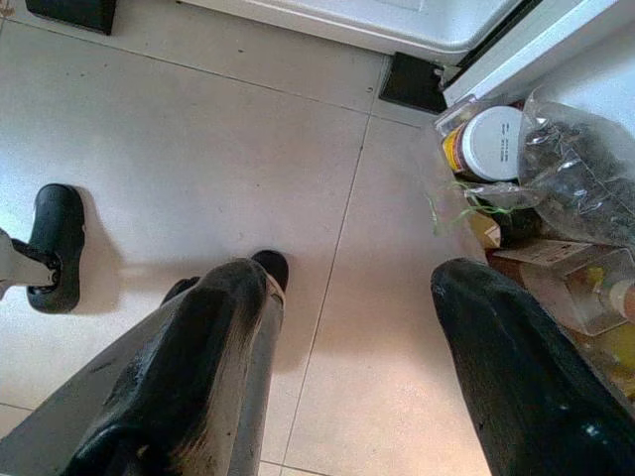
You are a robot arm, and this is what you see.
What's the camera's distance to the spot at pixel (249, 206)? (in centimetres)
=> 63.3 cm
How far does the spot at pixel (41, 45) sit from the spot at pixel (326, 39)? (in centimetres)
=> 42.8 cm
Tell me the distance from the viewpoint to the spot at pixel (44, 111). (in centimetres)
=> 60.7 cm
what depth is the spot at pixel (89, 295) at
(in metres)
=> 0.621 m
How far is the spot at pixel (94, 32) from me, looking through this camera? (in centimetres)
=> 60.2 cm
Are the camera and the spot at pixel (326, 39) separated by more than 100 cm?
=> No
